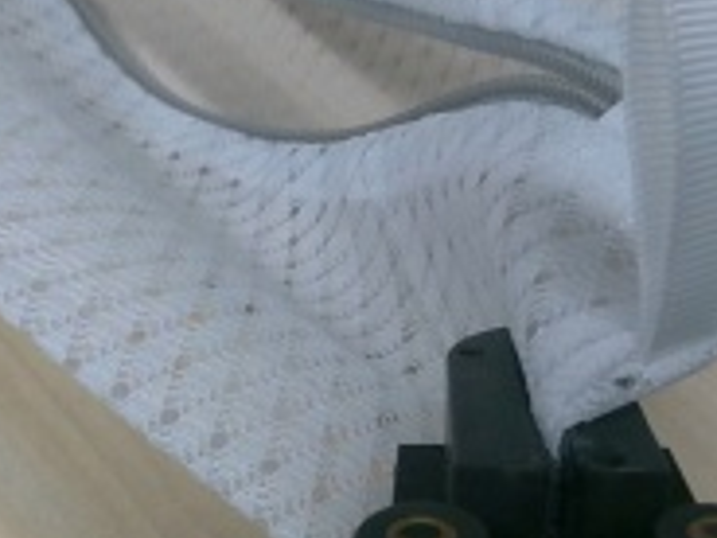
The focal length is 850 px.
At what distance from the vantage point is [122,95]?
0.196 meters

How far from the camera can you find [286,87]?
0.648 feet

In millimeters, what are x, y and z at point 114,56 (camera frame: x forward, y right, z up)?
(201, -54, 47)

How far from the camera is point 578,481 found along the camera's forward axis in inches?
2.94

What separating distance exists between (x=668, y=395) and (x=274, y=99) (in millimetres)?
108

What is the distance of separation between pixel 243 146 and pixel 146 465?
0.233ft

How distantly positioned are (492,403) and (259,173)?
11.1 centimetres

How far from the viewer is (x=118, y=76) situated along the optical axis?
0.651 ft

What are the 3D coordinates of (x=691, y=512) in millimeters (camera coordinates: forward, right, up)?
(70, 29, -21)

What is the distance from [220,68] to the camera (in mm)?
200

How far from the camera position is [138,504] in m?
0.169

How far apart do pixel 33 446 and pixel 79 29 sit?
0.093 m

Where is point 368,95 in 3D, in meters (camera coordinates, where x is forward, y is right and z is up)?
(0.195, 0.003, 0.038)

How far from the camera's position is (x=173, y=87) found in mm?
199

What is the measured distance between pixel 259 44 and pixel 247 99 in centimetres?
1.4

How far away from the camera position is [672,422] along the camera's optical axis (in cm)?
16.6

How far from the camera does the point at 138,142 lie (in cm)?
19.1
